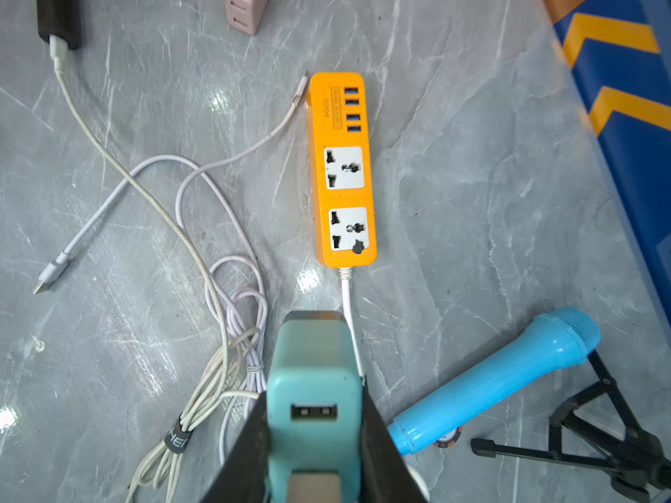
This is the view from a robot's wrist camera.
(1) Which of these is closer to the viewer: the orange power strip or the teal adapter?
Solution: teal adapter
(2) For a two-finger grasp, how wide is the orange power strip in m?
Solution: 0.053
